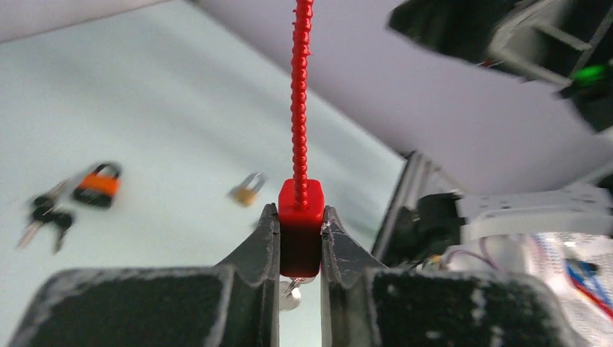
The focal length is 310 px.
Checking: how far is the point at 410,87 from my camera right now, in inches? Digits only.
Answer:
28.4
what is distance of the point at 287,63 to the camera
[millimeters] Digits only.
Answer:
820
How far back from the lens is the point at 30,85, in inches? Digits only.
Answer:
18.8
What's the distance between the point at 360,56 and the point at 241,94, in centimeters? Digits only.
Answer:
29.4
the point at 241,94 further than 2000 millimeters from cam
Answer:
no
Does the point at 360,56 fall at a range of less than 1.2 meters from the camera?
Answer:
yes
